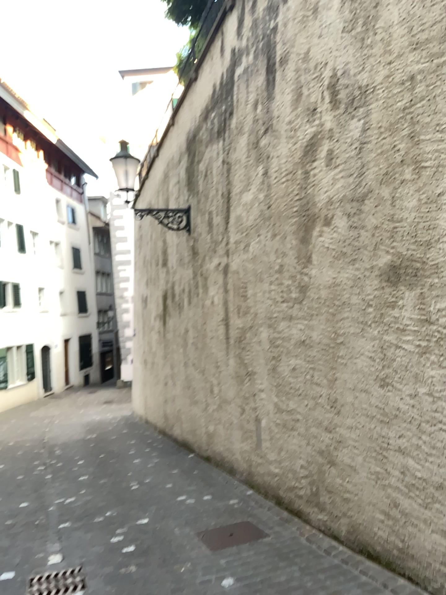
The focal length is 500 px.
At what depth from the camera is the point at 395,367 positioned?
9.09 feet

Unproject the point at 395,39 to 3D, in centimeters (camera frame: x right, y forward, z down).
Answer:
(96, 277, -139)

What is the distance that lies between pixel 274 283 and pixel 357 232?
4.50ft

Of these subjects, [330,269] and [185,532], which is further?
[185,532]

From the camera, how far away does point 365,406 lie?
10.0 feet

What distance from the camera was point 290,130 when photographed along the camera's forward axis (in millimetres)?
4094

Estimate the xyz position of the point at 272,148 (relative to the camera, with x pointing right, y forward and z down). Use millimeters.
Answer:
(446, 4480, -1275)

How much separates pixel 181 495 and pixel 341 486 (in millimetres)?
1943

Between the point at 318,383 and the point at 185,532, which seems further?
the point at 185,532

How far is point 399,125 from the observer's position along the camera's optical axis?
2723mm

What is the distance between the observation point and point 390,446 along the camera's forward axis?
110 inches

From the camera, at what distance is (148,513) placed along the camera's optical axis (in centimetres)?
438

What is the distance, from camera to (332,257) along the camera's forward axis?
134 inches

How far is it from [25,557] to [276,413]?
7.51 feet

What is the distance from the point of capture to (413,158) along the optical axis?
261 centimetres

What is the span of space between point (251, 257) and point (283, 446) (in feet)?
5.91

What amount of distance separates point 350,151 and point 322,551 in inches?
103

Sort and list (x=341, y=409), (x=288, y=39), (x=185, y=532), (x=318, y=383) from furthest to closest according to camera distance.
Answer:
1. (x=288, y=39)
2. (x=185, y=532)
3. (x=318, y=383)
4. (x=341, y=409)

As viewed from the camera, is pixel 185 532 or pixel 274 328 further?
pixel 274 328

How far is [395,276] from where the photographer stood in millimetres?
2762

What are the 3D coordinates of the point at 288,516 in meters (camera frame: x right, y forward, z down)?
(0.54, 4.05, 1.82)

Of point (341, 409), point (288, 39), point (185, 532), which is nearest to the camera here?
point (341, 409)

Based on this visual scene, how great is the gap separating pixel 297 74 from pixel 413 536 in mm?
3339
